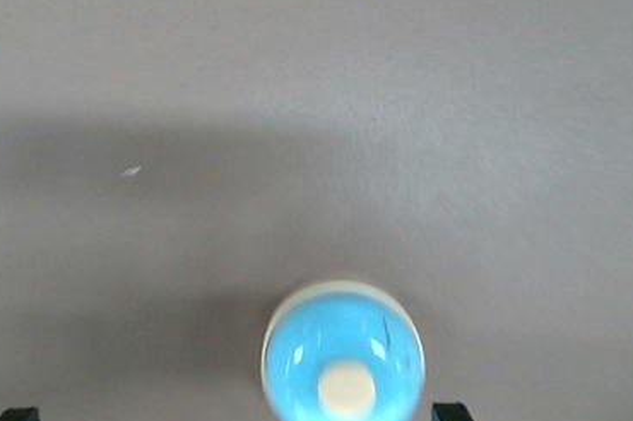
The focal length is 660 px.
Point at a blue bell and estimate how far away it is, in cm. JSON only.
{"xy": [344, 368], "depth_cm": 23.0}
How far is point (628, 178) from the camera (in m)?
0.261
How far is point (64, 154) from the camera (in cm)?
27.0
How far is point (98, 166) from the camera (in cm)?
26.9
